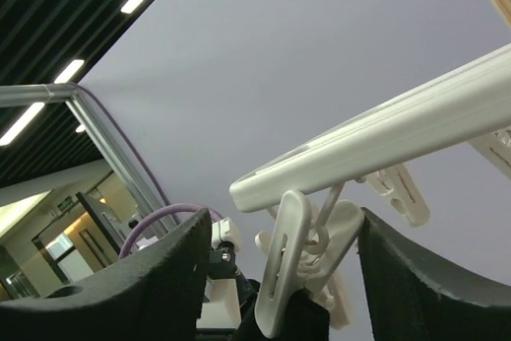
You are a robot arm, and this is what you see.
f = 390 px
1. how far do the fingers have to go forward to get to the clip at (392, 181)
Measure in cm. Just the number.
3.7
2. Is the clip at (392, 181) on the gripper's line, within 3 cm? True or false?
False.
